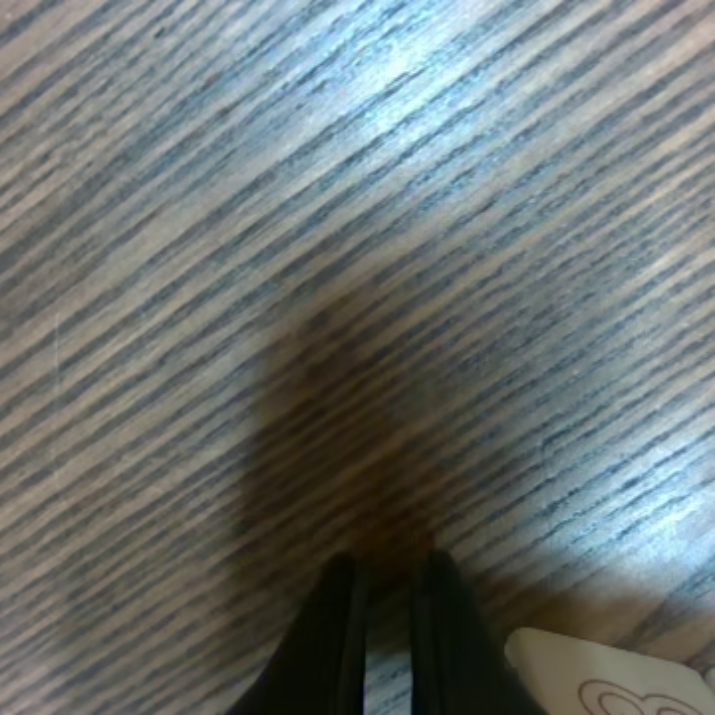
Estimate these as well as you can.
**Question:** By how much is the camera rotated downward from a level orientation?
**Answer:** 81°

